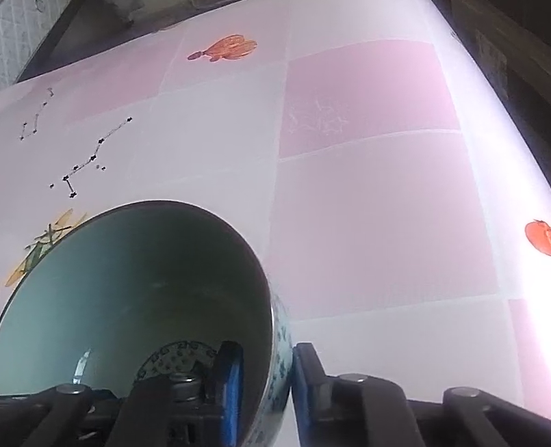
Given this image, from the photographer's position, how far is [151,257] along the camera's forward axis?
0.178 meters

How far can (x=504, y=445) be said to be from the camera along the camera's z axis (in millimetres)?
66

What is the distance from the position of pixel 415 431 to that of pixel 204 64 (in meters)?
0.348

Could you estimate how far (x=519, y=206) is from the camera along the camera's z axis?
0.710ft

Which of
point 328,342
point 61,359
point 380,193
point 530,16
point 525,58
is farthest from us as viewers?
point 525,58

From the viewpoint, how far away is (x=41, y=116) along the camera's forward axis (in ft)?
1.437

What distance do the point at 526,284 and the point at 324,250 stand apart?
90 millimetres

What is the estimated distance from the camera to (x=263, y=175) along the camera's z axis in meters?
0.273

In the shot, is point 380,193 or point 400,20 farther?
point 400,20

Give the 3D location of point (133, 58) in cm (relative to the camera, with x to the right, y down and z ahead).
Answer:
(-13.0, -15.2, 44.2)

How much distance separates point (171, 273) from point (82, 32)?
70.81 inches

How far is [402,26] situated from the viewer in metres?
0.329

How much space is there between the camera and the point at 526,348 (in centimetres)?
16.7

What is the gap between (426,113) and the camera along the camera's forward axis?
0.262 m

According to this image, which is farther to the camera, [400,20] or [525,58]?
[525,58]

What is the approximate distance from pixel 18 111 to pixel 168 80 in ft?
0.653

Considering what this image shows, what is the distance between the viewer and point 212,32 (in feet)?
1.356

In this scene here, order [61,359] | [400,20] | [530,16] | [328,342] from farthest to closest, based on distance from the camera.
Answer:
1. [530,16]
2. [400,20]
3. [328,342]
4. [61,359]

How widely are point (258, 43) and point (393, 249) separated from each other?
0.223 meters

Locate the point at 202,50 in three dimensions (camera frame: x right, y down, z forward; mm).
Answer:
(-59, -140, 395)

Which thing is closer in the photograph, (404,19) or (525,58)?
(404,19)

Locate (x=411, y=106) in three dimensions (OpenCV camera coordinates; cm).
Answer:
(7.4, -6.4, 26.8)

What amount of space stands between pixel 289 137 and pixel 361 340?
13.4 centimetres
